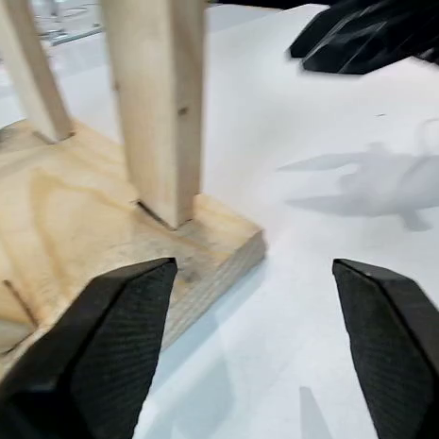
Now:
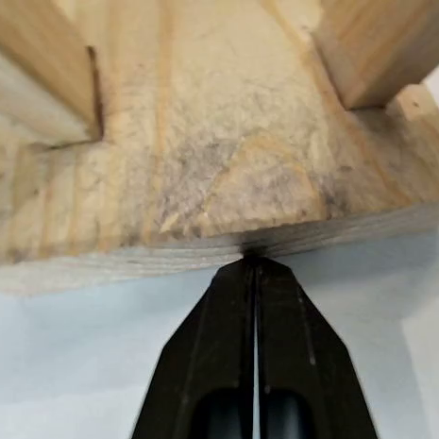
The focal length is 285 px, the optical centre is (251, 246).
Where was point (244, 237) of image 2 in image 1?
moved
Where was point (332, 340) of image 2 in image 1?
on the gripper
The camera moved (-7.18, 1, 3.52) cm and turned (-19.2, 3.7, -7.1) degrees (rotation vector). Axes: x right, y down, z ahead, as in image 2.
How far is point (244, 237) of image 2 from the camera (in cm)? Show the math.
In image 1: it moved, so can't triangulate
Depth by eye ≈ 7.7 cm
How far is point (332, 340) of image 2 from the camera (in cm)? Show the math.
In image 1: it moves with the camera, so can't triangulate
Depth by eye ≈ 6.1 cm
